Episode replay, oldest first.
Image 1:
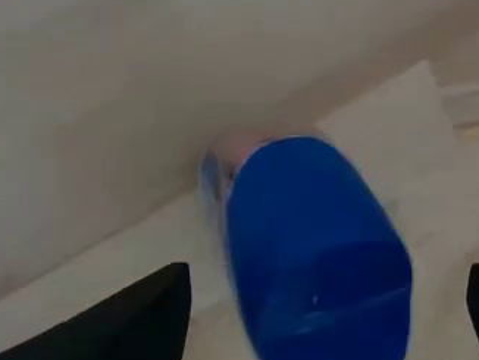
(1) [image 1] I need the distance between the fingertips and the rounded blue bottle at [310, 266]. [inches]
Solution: Straight-line range from the fingertips to the rounded blue bottle at [310, 266]: 0.4 inches.
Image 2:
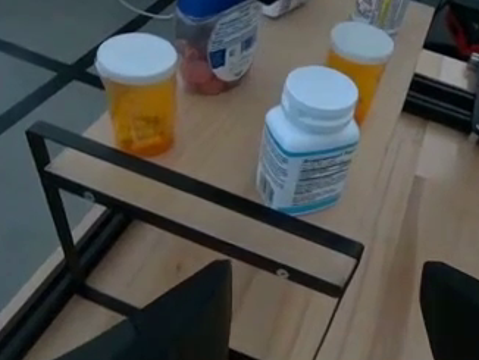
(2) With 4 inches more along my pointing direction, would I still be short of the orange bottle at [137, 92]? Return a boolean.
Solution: true
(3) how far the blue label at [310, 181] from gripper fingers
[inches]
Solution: The distance from the fingertips to the blue label at [310, 181] is 6.6 inches.
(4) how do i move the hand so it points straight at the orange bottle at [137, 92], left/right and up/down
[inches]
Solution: The lateral and vertical move bringing the gripper in line with the orange bottle at [137, 92] is 3.9 inches left and 0.9 inches up.
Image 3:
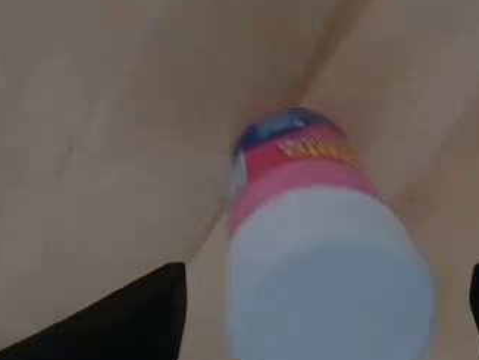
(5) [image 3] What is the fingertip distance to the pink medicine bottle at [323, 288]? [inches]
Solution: The Euclidean distance from the gripper fingertips to the pink medicine bottle at [323, 288] is 0.9 inches.
